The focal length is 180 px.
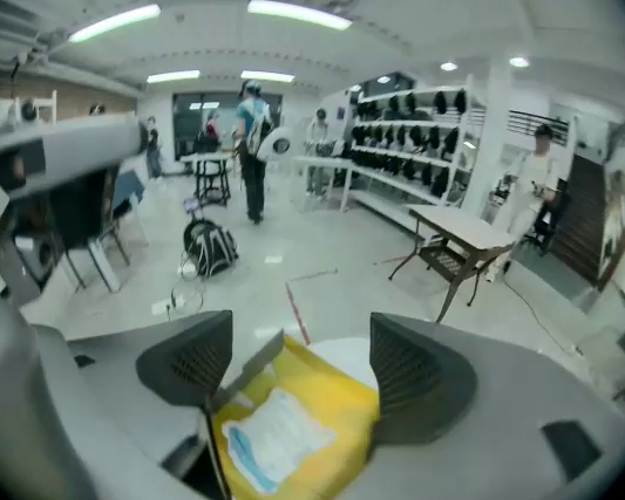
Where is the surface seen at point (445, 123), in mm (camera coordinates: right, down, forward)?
(1422, -1274, 1325)

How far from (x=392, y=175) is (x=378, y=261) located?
1.348m

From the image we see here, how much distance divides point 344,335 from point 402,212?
218.2 centimetres

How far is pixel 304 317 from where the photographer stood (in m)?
1.110

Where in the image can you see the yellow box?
(339, 403)

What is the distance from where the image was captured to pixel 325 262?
1.616 meters

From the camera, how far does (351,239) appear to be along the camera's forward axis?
6.670ft

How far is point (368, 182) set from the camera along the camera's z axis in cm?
349.1

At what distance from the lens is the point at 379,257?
177.7cm

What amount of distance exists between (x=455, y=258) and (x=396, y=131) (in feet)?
6.001

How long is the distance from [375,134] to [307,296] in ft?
8.063

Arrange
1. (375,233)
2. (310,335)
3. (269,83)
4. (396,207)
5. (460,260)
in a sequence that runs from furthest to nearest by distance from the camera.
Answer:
(269,83) → (396,207) → (375,233) → (460,260) → (310,335)

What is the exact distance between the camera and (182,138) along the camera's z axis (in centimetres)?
386.6

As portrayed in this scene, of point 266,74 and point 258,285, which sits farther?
point 266,74

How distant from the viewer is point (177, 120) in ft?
11.539

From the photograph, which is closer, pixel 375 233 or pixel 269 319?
pixel 269 319

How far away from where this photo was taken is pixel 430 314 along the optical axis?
1.201m

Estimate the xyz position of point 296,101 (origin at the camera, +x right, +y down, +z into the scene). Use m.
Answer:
(-0.462, -4.571, 4.297)
